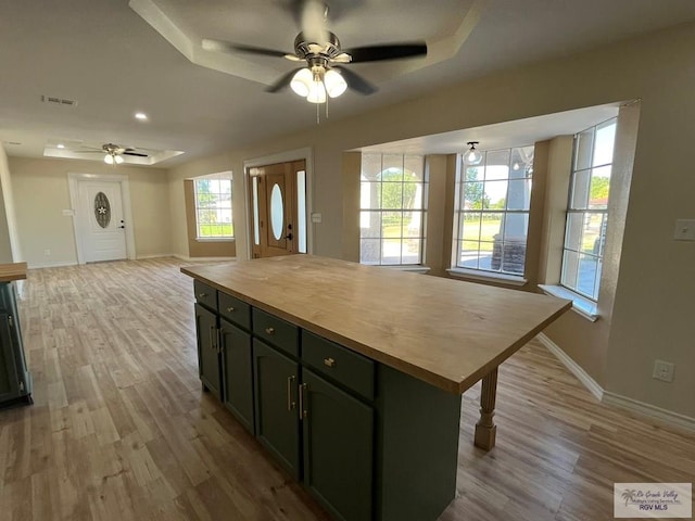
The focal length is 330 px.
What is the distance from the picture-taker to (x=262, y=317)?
1574 millimetres

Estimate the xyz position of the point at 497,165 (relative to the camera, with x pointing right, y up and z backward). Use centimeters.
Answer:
(171, 108, -380)

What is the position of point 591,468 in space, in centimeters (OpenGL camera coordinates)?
(124, -106, -170)

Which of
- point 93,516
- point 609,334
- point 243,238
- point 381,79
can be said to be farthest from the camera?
point 243,238

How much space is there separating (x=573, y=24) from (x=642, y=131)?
2.50 feet

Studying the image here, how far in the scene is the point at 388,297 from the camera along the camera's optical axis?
61.4 inches

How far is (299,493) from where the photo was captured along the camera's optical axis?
1556 mm

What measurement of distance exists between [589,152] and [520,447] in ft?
8.14

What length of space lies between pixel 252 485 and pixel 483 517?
1054 millimetres

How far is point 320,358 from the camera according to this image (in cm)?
125

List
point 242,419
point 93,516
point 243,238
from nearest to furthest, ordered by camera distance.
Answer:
point 93,516
point 242,419
point 243,238

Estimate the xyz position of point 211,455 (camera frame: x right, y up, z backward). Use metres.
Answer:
(-0.73, -1.05, -1.79)

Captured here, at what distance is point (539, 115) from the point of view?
2.40 metres

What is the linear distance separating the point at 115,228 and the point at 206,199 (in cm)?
226

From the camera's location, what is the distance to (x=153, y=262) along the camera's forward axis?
25.8 ft

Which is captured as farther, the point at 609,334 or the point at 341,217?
the point at 341,217

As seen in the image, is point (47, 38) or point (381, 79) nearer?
point (47, 38)

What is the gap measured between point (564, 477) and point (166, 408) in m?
2.34

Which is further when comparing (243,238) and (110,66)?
(243,238)

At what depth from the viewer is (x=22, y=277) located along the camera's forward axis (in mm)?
2016

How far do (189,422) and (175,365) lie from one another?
89 centimetres

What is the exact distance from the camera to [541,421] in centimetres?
206

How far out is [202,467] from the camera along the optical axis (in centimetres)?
171
